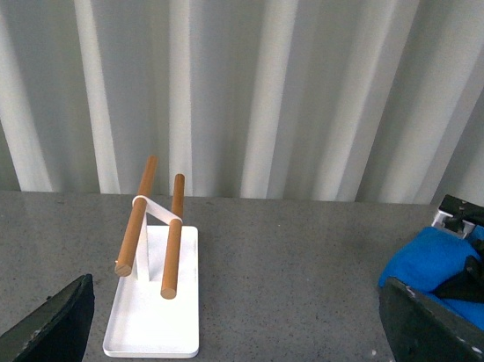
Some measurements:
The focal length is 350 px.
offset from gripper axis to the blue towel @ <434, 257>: 273 millimeters to the right; 185 millimeters down
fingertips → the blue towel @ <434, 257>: 421 millimeters
